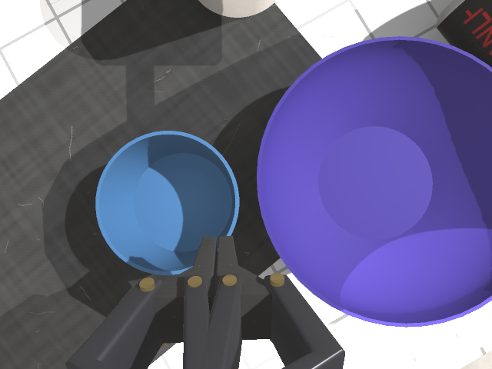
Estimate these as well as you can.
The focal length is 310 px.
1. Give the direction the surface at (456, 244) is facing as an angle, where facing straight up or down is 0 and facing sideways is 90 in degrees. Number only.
37
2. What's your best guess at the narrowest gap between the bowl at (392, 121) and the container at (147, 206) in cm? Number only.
1.0
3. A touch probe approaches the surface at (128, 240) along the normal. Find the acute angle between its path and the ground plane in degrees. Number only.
6
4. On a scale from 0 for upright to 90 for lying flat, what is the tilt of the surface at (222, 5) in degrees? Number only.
5
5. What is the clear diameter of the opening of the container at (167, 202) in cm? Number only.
7.4
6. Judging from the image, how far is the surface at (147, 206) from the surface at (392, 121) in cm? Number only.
17.0
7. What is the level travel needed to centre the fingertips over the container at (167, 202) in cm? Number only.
4.0
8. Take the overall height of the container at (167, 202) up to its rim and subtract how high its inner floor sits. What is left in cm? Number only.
3.9
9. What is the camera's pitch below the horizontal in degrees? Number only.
87
